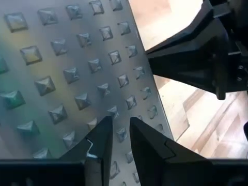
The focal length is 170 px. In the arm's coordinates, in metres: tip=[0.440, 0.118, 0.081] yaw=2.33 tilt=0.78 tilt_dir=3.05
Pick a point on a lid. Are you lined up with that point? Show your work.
Lid: pixel (58, 77)
Going straight down, the gripper lands at: (100, 123)
Offset right in the image ≈ -0.033 m
Offset up in the image ≈ 0.032 m
Image right, in the arm's axes = (cos(yaw), sin(yaw)) = (cos(2.33), sin(2.33)) = (-0.688, 0.725)
Image up, in the arm's axes = (-sin(yaw), cos(yaw)) = (-0.725, -0.688)
Move = offset right × image right + offset up × image up = -0.033 × (-0.688, 0.725) + 0.032 × (-0.725, -0.688) = (0.000, -0.046) m
New position = tip + move = (0.440, 0.118) + (0.000, -0.046) = (0.440, 0.072) m
Distance to move = √(0.000² + (-0.046)²) = 0.046 m
Lined up (within 0.02 m)? 0.046 ≥ 0.02, so no
